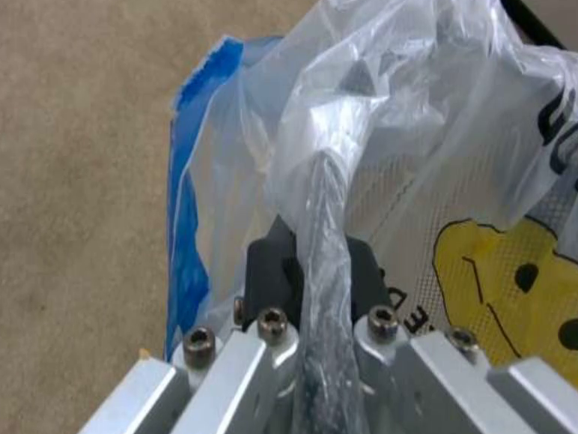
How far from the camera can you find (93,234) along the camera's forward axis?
1.424ft

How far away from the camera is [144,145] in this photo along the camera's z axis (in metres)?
0.510

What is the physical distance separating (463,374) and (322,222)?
0.049m

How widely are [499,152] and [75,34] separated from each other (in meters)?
0.568

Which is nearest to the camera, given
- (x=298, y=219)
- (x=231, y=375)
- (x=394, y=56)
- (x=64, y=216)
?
(x=231, y=375)

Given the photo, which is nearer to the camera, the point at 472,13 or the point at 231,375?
the point at 231,375

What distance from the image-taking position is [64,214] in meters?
0.428

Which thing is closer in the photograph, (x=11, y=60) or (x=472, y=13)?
(x=472, y=13)

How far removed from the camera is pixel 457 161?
0.193 meters

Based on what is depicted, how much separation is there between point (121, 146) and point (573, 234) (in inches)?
19.18

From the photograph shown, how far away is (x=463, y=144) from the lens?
18.8 cm

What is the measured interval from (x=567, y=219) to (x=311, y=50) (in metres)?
0.151

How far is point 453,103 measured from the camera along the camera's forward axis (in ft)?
0.571

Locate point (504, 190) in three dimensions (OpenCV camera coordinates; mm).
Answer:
(115, -10, 200)

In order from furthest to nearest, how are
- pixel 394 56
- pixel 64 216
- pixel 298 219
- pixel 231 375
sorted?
pixel 64 216 > pixel 394 56 > pixel 298 219 > pixel 231 375

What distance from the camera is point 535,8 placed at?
1.297m

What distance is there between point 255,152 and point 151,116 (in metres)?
0.424

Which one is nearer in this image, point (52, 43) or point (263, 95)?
point (263, 95)

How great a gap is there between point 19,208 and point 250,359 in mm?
449

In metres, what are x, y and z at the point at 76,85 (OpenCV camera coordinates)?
(-0.295, -0.138, 0.498)

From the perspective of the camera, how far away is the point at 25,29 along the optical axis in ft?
1.624

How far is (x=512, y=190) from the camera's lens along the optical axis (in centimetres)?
19.9

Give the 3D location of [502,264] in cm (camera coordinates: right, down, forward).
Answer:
(12.5, 2.1, 21.6)
